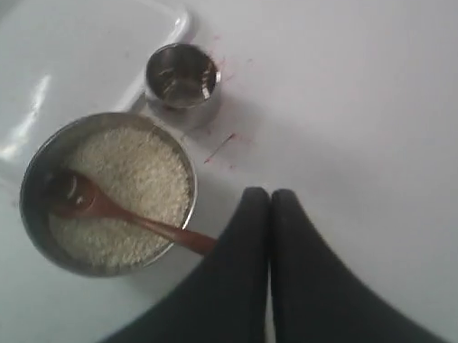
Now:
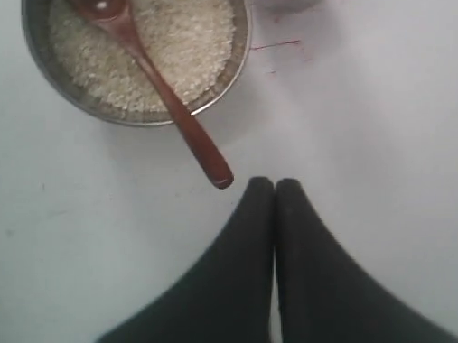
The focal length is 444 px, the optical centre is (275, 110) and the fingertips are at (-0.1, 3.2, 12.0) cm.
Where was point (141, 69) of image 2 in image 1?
[134, 225]
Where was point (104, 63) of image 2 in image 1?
[106, 238]
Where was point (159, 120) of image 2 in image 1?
[164, 248]
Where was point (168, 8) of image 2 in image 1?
[127, 173]
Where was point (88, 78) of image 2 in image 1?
[101, 256]
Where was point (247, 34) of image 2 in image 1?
[184, 151]
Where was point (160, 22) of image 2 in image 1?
[127, 185]
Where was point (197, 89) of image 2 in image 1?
[180, 212]
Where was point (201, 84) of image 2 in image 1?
[180, 206]
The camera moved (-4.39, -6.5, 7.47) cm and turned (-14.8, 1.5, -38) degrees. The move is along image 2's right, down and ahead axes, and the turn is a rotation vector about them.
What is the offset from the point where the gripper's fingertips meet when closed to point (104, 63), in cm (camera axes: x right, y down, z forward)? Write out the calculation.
In image 1: (106, 238)
Lens distortion: small
Without the rotation = (106, 238) rotated by (14.8, -1.5, 38) degrees = (88, -5)
Shift in y = -5 - 63 = -68 px
Pixels from centre = -5 - 110 = -115 px
Depth = (focal length * move down - pixels from centre * move ahead) / shift = (444 * (-6.5) - (-115) * 7.47) / (-68) = (-2886 - (-859.05)) / (-68) = -2026.95 / (-68) = 29.8 cm
Right of the camera = (x - centre x) * depth / focal length = (104 - 275) * 29.8 / 444 = -11.5 cm
Down from the camera = (y - centre y) * depth / focal length = (63 - 110) * 29.8 / 444 = -3.2 cm
From the fingertips = (right, down, depth) - fingertips = (-11.5, -3.2, 29.8) - (-0.1, 3.2, 12.0) = (-11.4, -6.4, 17.8) cm
Would closing now pinch that exact spot? no
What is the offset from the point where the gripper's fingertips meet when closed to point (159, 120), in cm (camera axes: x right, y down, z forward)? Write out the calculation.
In image 1: (164, 248)
Lens distortion: small
Without the rotation = (164, 248) rotated by (14.8, -1.5, 38) degrees = (131, 39)
Shift in y = 39 - 120 = -81 px
Pixels from centre = 39 - 110 = -71 px
Depth = (focal length * move down - pixels from centre * move ahead) / shift = (444 * (-6.5) - (-71) * 7.47) / (-81) = (-2886 - (-530.37)) / (-81) = -2355.63 / (-81) = 29.1 cm
Right of the camera = (x - centre x) * depth / focal length = (159 - 275) * 29.1 / 444 = -7.6 cm
Down from the camera = (y - centre y) * depth / focal length = (120 - 110) * 29.1 / 444 = 0.7 cm
From the fingertips = (right, down, depth) - fingertips = (-7.6, 0.7, 29.1) - (-0.1, 3.2, 12.0) = (-7.5, -2.5, 17.1) cm
Would closing now pinch that exact spot? no
